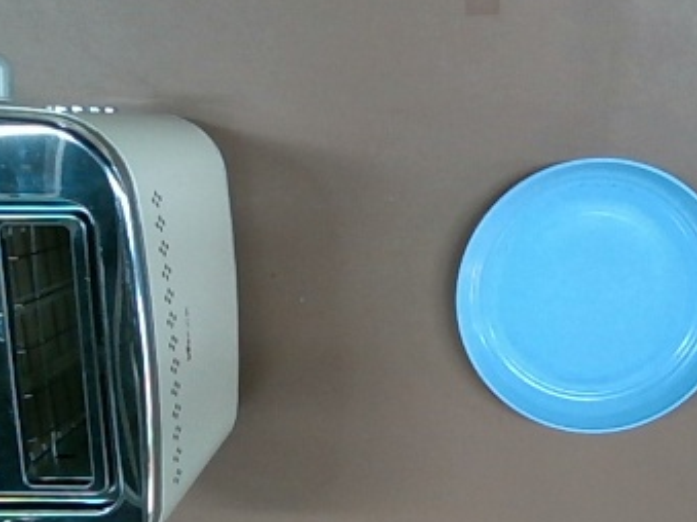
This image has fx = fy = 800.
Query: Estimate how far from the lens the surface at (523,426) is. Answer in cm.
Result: The depth is 58.7 cm.
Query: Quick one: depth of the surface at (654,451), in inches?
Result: The surface at (654,451) sits about 22.7 in away.
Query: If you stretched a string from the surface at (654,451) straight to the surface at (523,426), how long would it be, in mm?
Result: My estimate is 103 mm.
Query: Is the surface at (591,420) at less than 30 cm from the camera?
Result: No.
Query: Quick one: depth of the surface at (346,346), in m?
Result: 0.593 m.
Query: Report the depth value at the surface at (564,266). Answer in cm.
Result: Around 55.6 cm.
